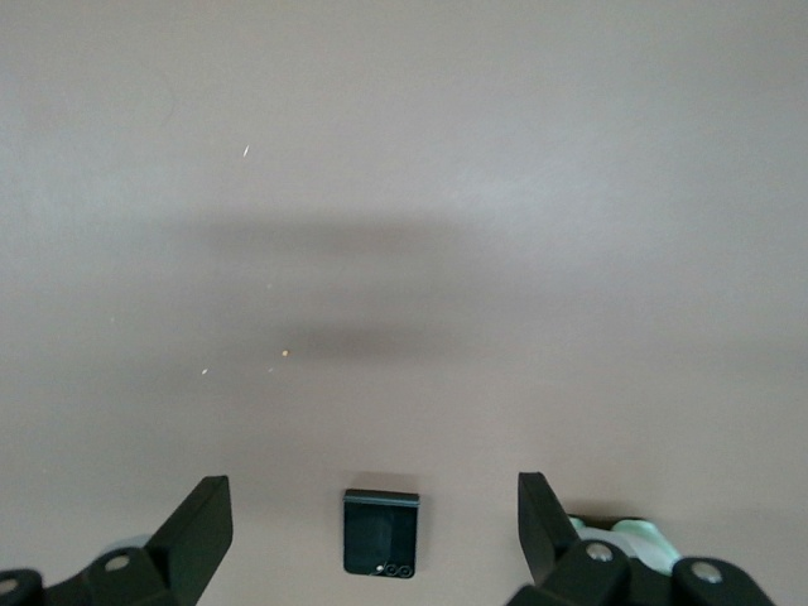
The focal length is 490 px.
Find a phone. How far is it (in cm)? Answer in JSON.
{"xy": [380, 532], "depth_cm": 45.8}
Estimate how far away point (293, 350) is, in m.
0.446
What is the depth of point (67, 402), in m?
0.473
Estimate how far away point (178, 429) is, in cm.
47.0
